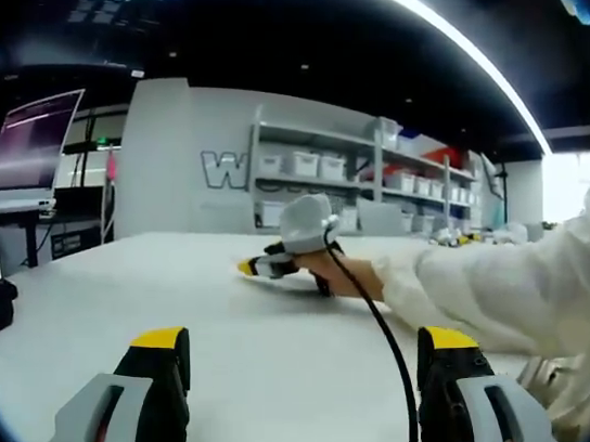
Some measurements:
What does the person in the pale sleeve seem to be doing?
Handling a yellow-tipped gripper device over the table

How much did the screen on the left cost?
Can't tell from the photo

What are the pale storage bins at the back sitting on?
The shelves

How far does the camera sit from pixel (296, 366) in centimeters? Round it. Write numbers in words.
Sixteen centimetres.

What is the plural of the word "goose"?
Geese

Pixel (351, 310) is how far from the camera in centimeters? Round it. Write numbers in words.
Twenty-nine centimetres.

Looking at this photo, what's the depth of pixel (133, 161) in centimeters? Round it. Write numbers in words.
Two hundred thirty-two centimetres.

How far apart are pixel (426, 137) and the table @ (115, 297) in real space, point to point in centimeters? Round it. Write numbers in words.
Four hundred ninety-eight centimetres.

